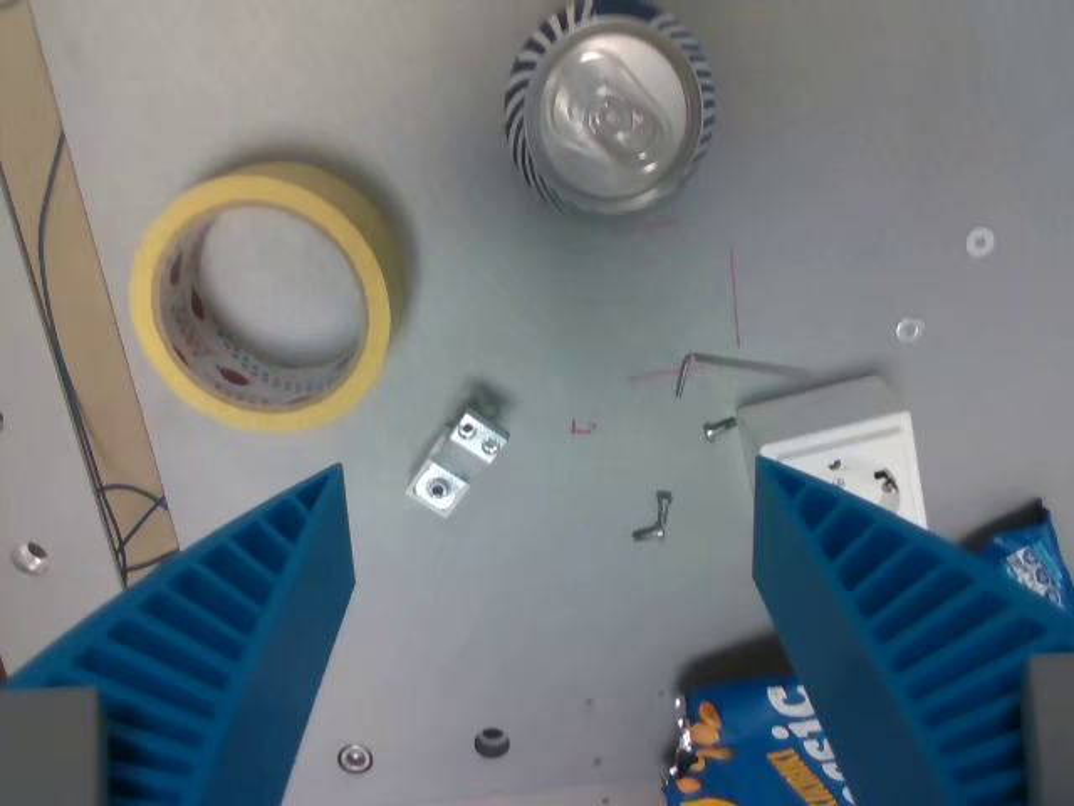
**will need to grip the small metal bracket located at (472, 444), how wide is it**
2.2 cm

